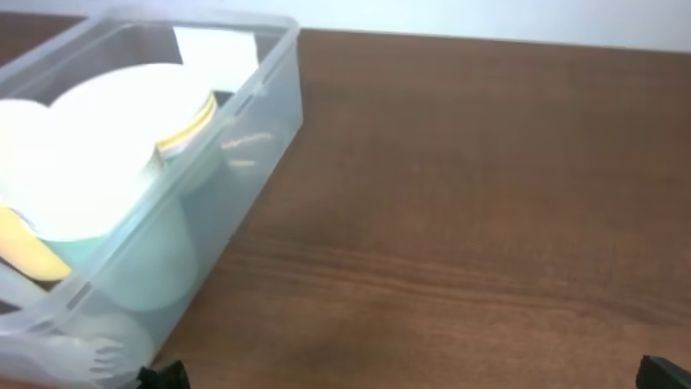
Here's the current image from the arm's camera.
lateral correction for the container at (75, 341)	Left by 0.164m.
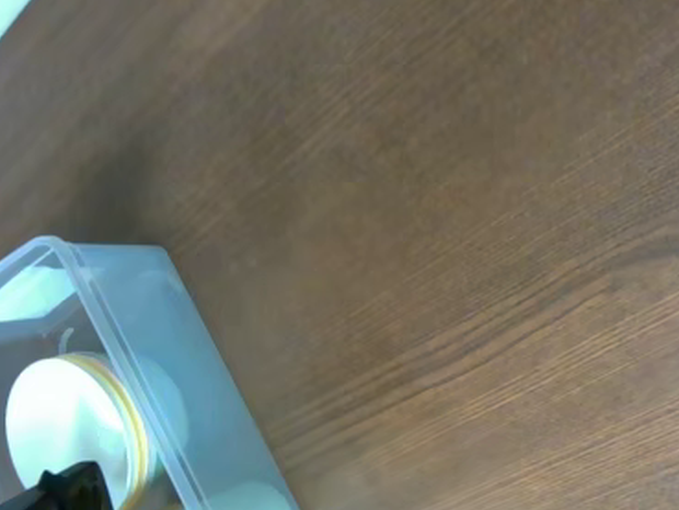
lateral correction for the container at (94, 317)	Left by 0.180m.
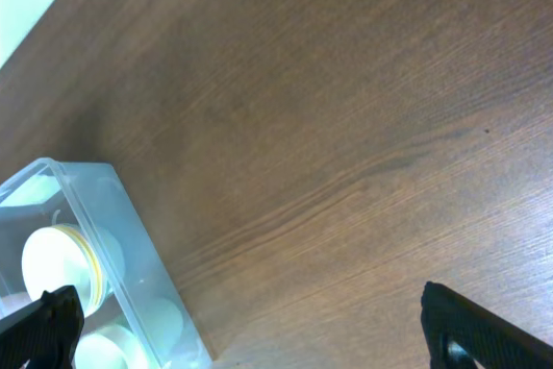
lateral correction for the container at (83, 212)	Left by 0.170m.
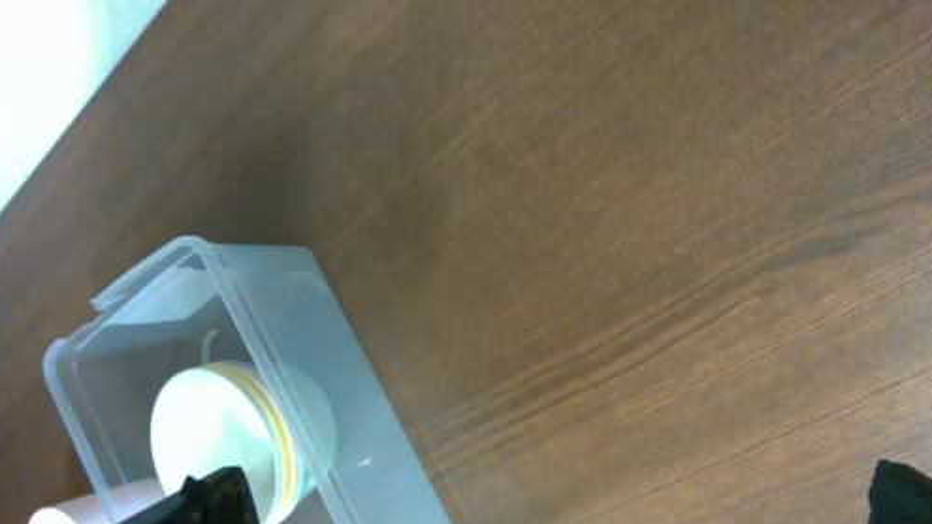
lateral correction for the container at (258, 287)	Left by 0.180m.
